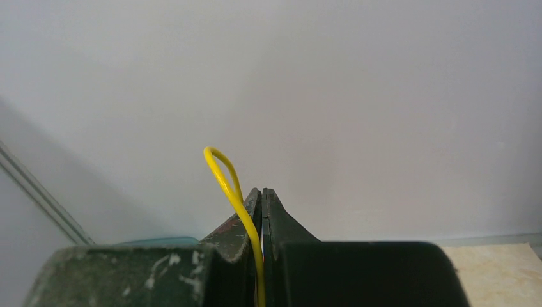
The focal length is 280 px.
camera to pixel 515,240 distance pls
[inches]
Estimated at 21.5 in.
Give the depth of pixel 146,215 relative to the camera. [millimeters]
762 mm.
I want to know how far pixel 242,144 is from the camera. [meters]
It's about 0.573 m away.
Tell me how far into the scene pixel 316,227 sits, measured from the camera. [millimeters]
It's about 646 mm away.
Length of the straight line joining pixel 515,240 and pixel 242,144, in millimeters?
Looks like 582 mm.
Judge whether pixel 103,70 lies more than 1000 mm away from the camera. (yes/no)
no
